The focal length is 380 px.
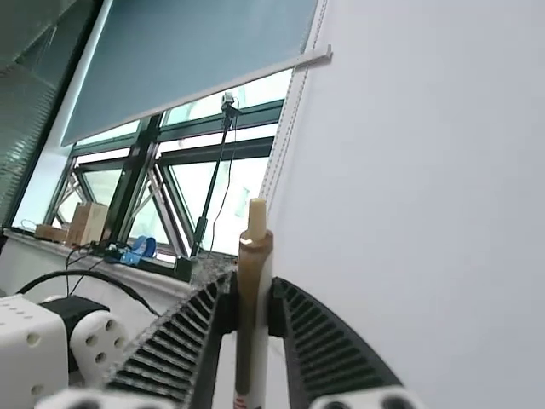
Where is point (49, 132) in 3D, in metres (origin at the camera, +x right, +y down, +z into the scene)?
(-1.099, -0.345, 1.835)

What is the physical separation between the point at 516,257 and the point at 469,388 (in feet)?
0.526

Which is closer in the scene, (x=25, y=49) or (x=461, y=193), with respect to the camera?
(x=461, y=193)

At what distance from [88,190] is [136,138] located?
415 millimetres

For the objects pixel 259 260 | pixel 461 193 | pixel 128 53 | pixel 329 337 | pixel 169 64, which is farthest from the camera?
pixel 128 53

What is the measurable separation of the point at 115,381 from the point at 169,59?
4.576 ft

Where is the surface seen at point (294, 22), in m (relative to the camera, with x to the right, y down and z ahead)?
(0.033, -0.437, 0.922)

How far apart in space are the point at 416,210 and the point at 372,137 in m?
0.157

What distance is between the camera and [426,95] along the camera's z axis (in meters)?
0.601

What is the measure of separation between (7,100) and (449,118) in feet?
6.223

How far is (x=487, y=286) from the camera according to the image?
1.514 feet

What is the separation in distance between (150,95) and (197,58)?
10.24 inches

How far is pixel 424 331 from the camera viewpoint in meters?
0.491

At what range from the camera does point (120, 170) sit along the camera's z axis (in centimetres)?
154.2

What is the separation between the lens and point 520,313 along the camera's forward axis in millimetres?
431

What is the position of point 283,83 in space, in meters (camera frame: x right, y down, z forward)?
(0.009, -0.338, 1.072)

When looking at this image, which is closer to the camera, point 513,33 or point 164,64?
point 513,33

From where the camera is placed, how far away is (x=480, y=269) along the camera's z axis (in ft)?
1.550

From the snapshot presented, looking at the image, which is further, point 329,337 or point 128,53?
point 128,53

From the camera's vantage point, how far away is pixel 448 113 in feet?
1.857

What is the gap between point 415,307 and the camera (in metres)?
0.508

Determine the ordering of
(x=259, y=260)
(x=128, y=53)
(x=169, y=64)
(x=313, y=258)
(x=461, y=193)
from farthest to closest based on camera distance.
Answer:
(x=128, y=53)
(x=169, y=64)
(x=313, y=258)
(x=461, y=193)
(x=259, y=260)

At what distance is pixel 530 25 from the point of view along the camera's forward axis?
531 mm
